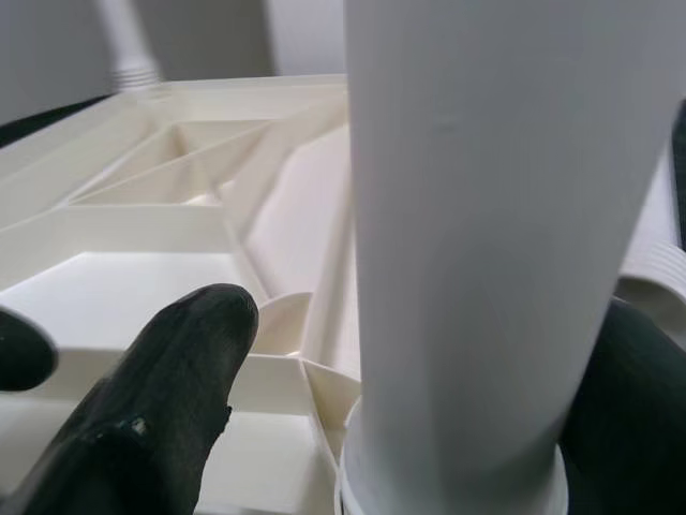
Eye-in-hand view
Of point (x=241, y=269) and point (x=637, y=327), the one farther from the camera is point (x=241, y=269).
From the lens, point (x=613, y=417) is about 6cm away.
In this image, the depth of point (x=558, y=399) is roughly 6cm.
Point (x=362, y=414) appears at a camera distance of 7cm.
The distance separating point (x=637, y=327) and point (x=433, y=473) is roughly 4cm.
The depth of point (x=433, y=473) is 6cm.
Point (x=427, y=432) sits 6cm from the camera.
